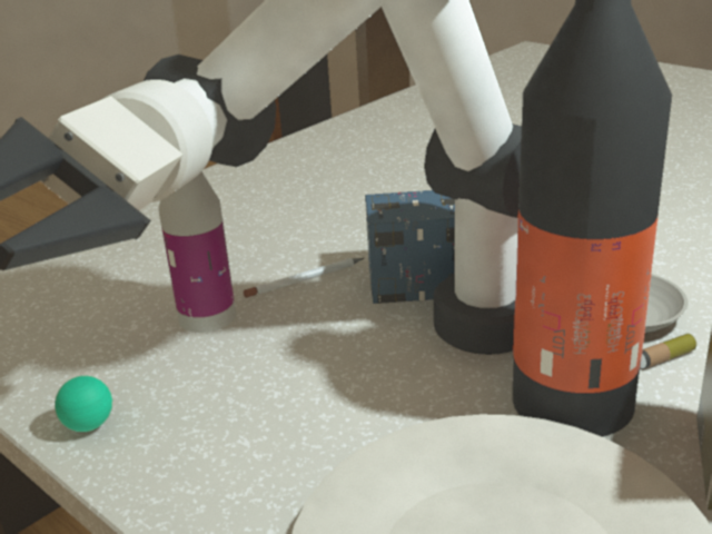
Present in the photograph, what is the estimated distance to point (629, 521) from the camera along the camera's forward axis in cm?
52.9

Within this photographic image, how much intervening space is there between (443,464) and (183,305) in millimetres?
283

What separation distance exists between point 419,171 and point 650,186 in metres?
0.527

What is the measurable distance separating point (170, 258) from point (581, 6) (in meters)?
0.390

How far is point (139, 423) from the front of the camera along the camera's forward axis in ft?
2.141

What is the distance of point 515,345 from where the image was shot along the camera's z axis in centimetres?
62.0

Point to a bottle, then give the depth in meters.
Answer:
(197, 256), 0.723 meters

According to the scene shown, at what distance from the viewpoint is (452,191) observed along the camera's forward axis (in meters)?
0.666

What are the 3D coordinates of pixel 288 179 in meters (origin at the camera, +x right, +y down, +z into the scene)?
(-0.080, -0.103, 1.043)

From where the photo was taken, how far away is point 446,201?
775 mm

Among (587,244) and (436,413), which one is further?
(436,413)

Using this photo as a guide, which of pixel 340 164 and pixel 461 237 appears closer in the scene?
pixel 461 237

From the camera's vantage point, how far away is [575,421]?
1.974 ft

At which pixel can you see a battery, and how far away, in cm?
[668,349], 67.5 cm

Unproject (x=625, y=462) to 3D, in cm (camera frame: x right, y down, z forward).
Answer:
(17.2, 12.5, 56.2)

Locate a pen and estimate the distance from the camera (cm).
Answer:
(300, 277), 82.2 cm

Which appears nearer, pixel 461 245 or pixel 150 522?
pixel 150 522

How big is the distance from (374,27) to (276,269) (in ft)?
6.943

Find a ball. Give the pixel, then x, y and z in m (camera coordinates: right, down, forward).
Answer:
[83, 403], at (-0.193, 0.097, 0.625)

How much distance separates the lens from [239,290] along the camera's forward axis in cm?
81.7

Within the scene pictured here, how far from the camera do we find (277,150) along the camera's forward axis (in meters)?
1.129
